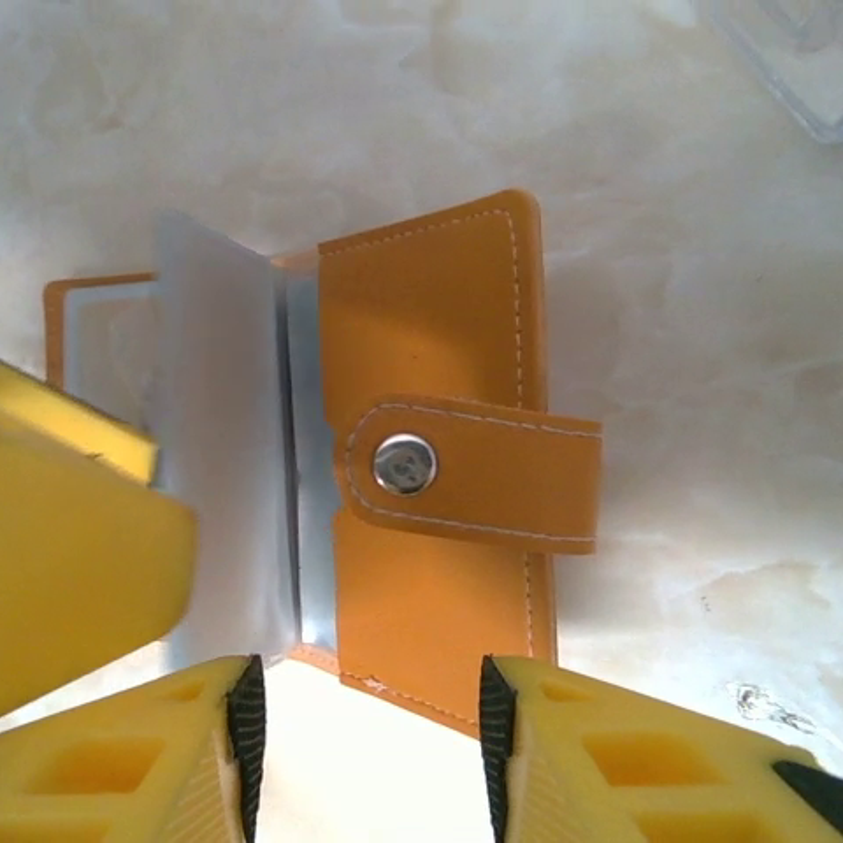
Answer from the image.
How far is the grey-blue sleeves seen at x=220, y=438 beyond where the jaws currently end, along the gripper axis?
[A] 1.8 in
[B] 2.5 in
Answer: [B] 2.5 in
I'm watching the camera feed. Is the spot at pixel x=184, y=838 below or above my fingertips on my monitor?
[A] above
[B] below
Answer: [B] below
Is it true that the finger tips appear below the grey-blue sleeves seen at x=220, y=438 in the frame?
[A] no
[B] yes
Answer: [B] yes
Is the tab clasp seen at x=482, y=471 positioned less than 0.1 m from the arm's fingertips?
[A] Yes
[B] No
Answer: [A] Yes
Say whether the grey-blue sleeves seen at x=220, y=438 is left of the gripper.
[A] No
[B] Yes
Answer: [B] Yes
